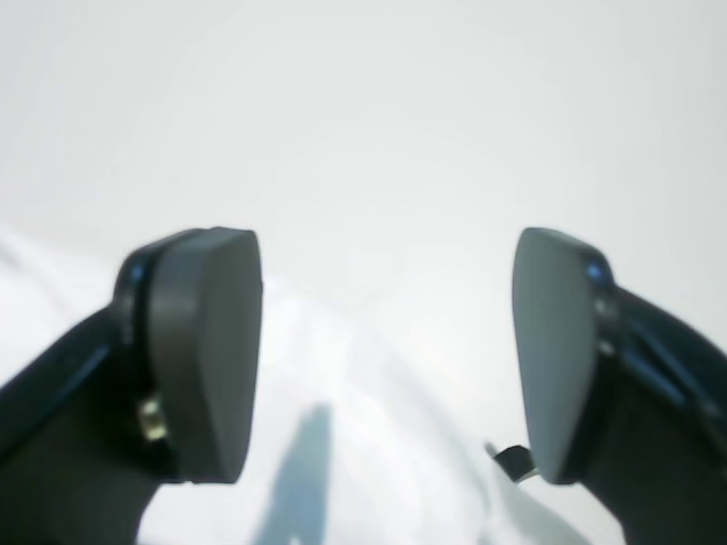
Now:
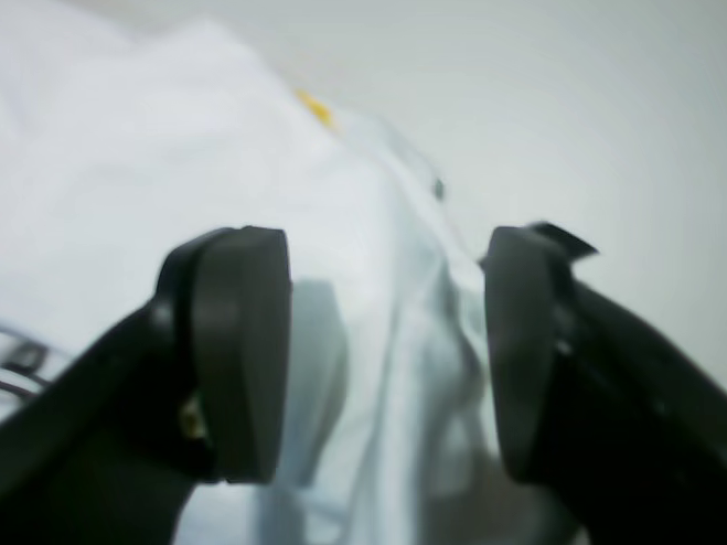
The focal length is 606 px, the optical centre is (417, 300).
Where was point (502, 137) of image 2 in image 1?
[488, 352]
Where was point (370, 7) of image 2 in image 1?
[382, 252]
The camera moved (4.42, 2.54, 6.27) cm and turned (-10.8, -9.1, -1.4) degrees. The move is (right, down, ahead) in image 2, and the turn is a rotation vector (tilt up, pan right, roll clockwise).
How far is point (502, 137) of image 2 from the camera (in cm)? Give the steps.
In image 1: (488, 352)
Lens distortion: small
Without the rotation = (488, 352) rotated by (10.8, 9.1, 1.4) degrees = (589, 240)
Parallax in y = 240 - 137 = 103 px
Pixels from centre = 240 - 300 = -60 px
Depth = (focal length × move down - pixels from centre × move ahead) / parallax = (606 × 2.54 - (-60) × 6.27) / 103 = (1539.24 - (-376.2)) / 103 = 1915.44 / 103 = 18.6 cm
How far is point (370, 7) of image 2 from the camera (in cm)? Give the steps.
In image 1: (382, 252)
Lens distortion: small
Without the rotation = (382, 252) rotated by (10.8, 9.1, 1.4) degrees = (482, 134)
Parallax in y = 134 - 7 = 127 px
Pixels from centre = 134 - 300 = -166 px
Depth = (focal length × move down - pixels from centre × move ahead) / parallax = (606 × 2.54 - (-166) × 6.27) / 127 = (1539.24 - (-1040.82)) / 127 = 2580.06 / 127 = 20.3 cm
